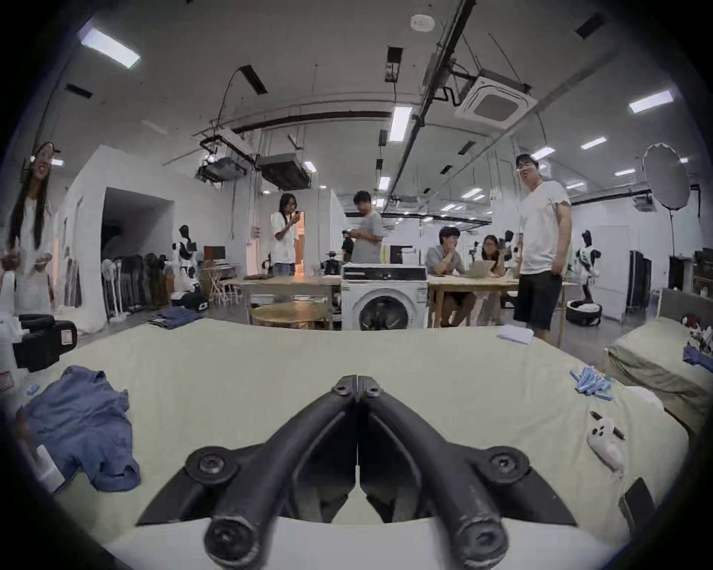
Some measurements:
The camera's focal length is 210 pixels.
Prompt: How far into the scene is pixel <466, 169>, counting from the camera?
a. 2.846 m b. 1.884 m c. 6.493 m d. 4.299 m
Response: c. 6.493 m

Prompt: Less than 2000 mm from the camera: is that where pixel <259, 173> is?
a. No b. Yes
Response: a. No

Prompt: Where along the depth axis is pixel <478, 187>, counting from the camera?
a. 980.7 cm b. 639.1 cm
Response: b. 639.1 cm

